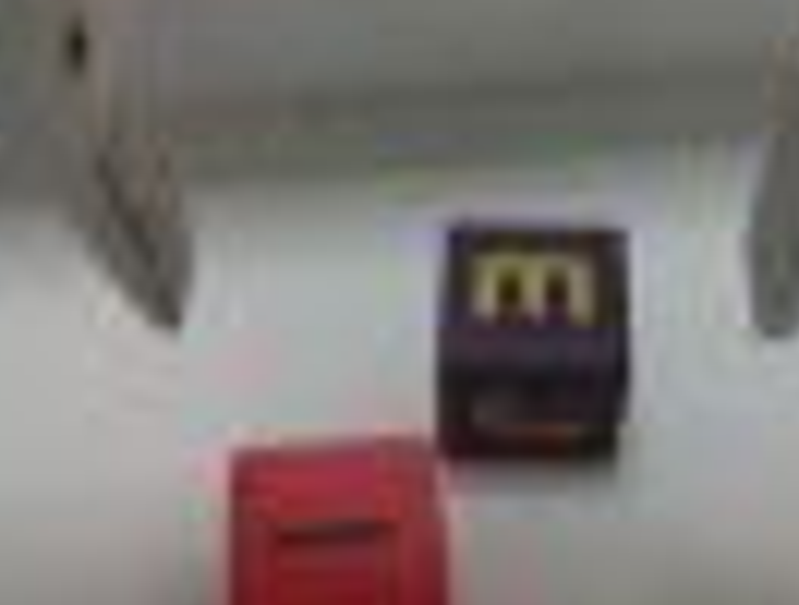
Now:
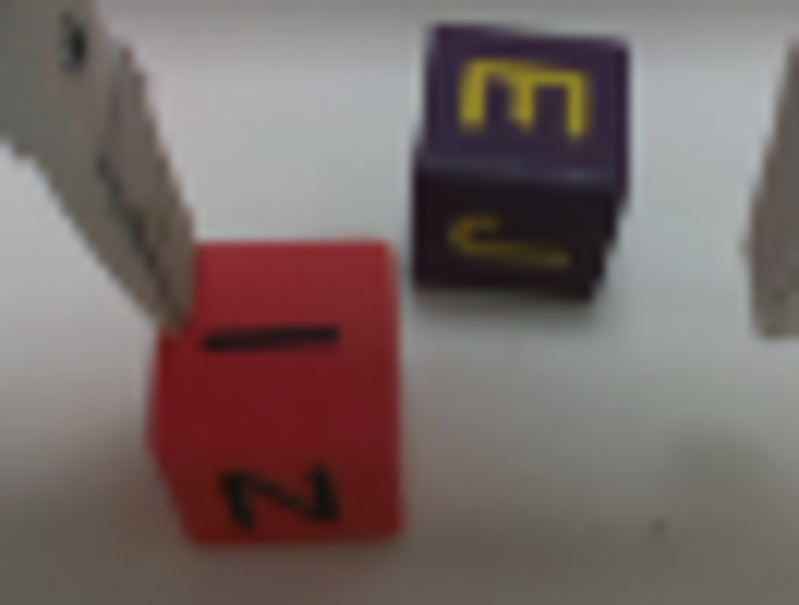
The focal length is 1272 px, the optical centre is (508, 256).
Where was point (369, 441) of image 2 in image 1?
out of view
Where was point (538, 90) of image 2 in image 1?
[546, 280]
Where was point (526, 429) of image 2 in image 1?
[558, 590]
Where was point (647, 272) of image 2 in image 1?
[659, 430]
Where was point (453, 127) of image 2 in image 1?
[471, 319]
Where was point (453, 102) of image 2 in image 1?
[469, 296]
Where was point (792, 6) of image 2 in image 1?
[773, 165]
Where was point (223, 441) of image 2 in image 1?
out of view
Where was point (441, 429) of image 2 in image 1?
[480, 596]
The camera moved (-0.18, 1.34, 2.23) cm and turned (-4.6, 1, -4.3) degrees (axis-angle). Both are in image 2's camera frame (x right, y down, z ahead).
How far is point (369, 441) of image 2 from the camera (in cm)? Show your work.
In image 1: out of view, so can't triangulate
Estimated depth: about 17.0 cm
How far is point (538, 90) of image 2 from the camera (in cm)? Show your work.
In image 1: (546, 280)
Lens distortion: small
With the camera's turn undone = (546, 280) rotated by (4.6, -1, 4.3) degrees = (526, 180)
Parallax in y = 180 - 90 = 90 px
Pixels from centre = 180 - 256 = -76 px
Depth = (focal length * move down - pixels from centre * move ahead) / parallax = (1272 * 1.34 - (-76) * 2.23) / 90 = (1704.48 - (-169.48)) / 90 = 1873.96 / 90 = 20.8 cm
